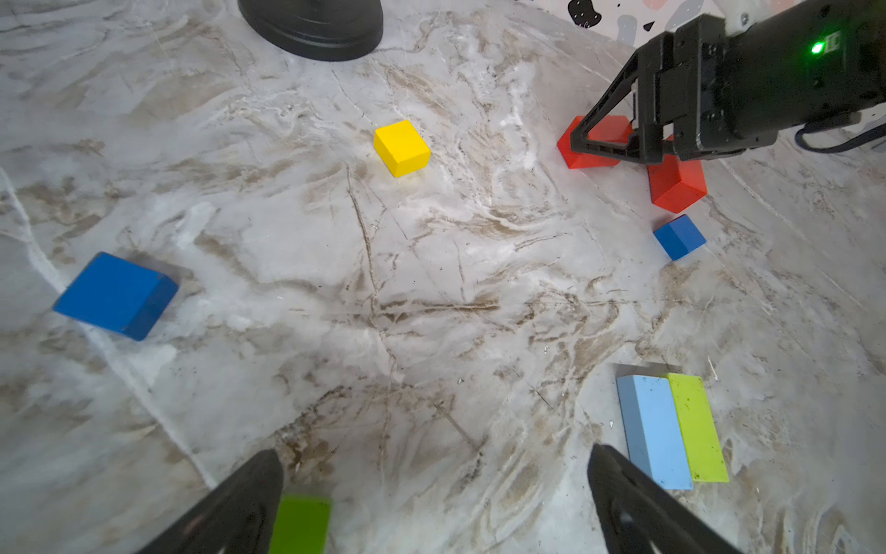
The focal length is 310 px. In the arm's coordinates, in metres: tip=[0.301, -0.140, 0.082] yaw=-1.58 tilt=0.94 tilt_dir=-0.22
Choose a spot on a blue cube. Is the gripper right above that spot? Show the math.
Blue cube: pixel (118, 297)
Spot straight below the gripper: (395, 463)
Offset right in the picture ≈ -0.133 m
Offset up in the picture ≈ 0.066 m
Picture right, in the arm's axes = (cos(yaw), sin(yaw)) = (cos(-1.58), sin(-1.58)) = (-0.009, -1.000)
Picture up, in the arm's axes = (-sin(yaw), cos(yaw)) = (1.000, -0.009)
Move = offset right × picture right + offset up × picture up = -0.133 × (-0.009, -1.000) + 0.066 × (1.000, -0.009) = (0.067, 0.132) m
Target = tip + move = (0.301, -0.140) + (0.067, 0.132) = (0.368, -0.008) m
Distance to move = √(0.067² + 0.132²) = 0.148 m
Lined up (within 0.02 m)? 0.148 ≥ 0.02, so no
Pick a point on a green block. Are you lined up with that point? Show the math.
Green block: pixel (687, 385)
Spot straight below the gripper: (395, 463)
Offset right in the picture ≈ 0.194 m
Offset up in the picture ≈ 0.040 m
Picture right, in the arm's axes = (cos(yaw), sin(yaw)) = (cos(-1.58), sin(-1.58)) = (-0.009, -1.000)
Picture up, in the arm's axes = (-sin(yaw), cos(yaw)) = (1.000, -0.009)
Move = offset right × picture right + offset up × picture up = 0.194 × (-0.009, -1.000) + 0.040 × (1.000, -0.009) = (0.038, -0.194) m
Target = tip + move = (0.301, -0.140) + (0.038, -0.194) = (0.339, -0.334) m
Distance to move = √(0.038² + (-0.194)²) = 0.198 m
Lined up (within 0.02 m)? 0.198 ≥ 0.02, so no
